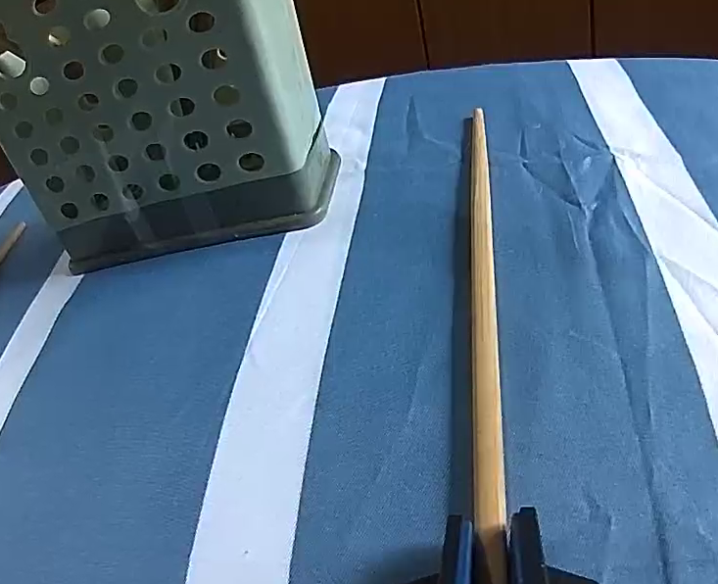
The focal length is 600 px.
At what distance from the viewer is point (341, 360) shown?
17.9 centimetres

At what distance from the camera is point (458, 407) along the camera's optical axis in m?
0.154

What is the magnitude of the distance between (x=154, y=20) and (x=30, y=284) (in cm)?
15.7

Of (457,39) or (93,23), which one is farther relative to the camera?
(457,39)

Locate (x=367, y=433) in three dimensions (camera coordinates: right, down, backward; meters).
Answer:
(0.002, 0.037, -0.156)

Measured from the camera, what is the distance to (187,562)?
0.457 feet

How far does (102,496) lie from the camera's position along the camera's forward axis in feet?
0.536

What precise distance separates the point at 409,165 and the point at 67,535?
0.633ft

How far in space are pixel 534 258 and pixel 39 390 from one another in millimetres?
189

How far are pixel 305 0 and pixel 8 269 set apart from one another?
1.166m

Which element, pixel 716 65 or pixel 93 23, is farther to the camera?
pixel 716 65

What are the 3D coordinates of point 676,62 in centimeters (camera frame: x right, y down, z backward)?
(17.5, -14.2, -30.1)

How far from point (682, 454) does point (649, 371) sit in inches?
1.08

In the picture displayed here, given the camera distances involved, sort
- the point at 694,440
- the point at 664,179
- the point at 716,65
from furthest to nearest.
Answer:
the point at 716,65, the point at 664,179, the point at 694,440

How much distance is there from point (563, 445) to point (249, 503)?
8.2 cm

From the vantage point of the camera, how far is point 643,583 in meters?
0.105

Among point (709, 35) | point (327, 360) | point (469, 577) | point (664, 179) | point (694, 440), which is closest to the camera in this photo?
point (469, 577)

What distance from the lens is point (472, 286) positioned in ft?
0.594

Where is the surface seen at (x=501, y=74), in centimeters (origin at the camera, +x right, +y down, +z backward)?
(7.3, -12.2, -31.6)

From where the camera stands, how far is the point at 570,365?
155mm

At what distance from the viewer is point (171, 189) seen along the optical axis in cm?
23.6

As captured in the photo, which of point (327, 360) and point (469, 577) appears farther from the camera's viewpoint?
point (327, 360)

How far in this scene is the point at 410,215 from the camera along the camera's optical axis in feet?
0.747
